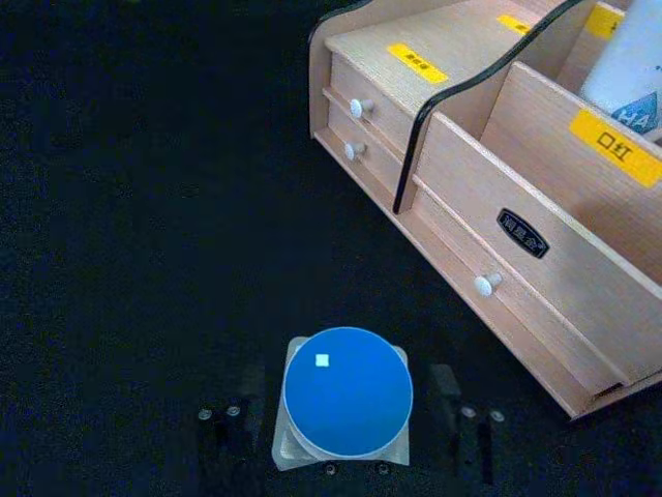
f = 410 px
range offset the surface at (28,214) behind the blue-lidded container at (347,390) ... 11.5 cm.
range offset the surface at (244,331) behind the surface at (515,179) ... 4.4 cm.
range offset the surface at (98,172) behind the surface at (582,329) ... 11.4 cm.
